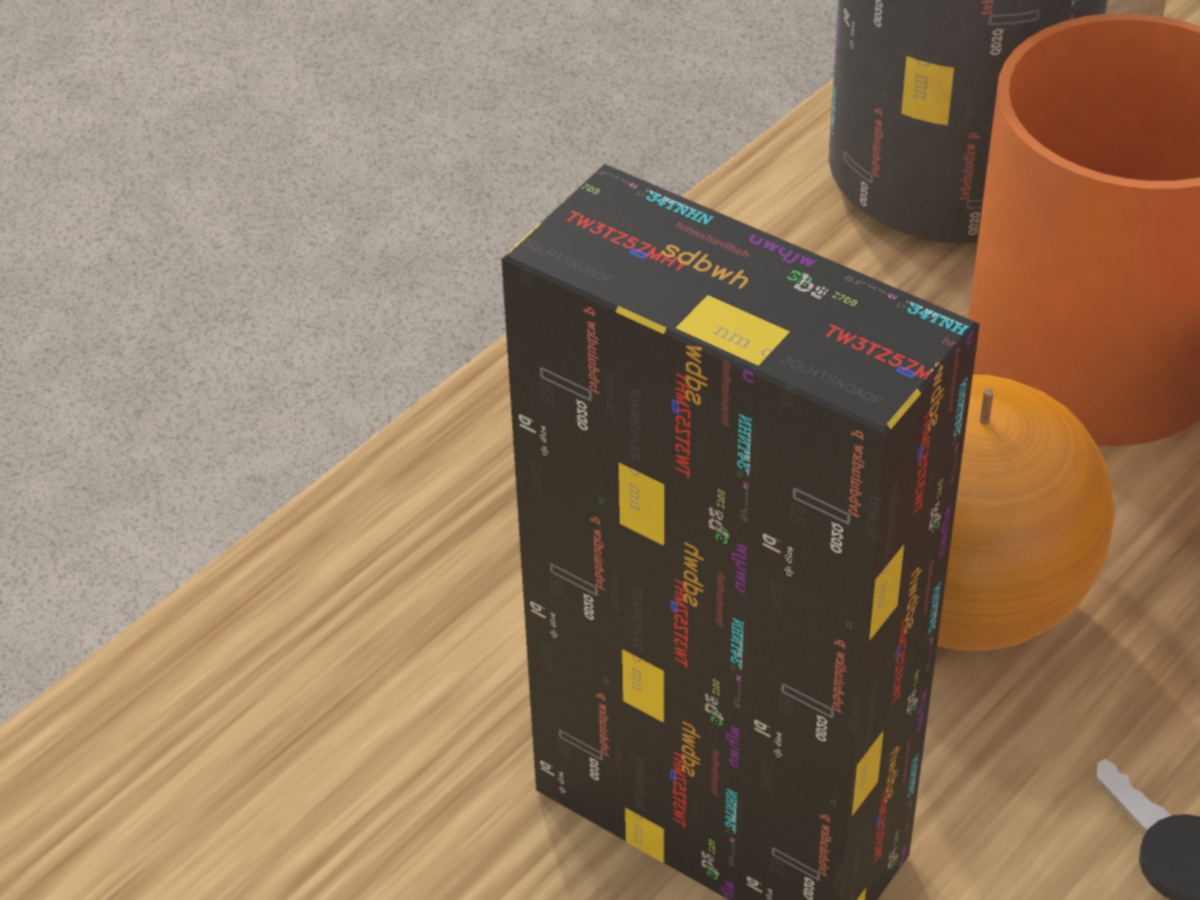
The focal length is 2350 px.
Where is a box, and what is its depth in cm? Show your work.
Location: (730, 537)
Opposite edges: (518, 512), (946, 568)
Size in pixels = √((946 - 518)² + (568 - 512)²) = 432 px
Real size ≈ 9.3 cm
Depth = focal length · real size / size in pixels = 2350 · 9.3 / 432 = 50.6 cm
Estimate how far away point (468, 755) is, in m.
0.593
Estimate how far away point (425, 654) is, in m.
0.616
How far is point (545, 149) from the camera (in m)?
2.175
